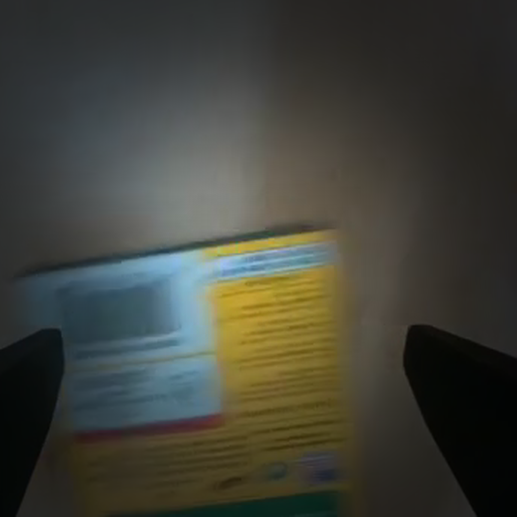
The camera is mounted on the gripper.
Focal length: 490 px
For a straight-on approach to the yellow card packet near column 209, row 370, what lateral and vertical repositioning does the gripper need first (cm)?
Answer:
0.7 to the left, 0.7 down
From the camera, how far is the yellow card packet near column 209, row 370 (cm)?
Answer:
11.3
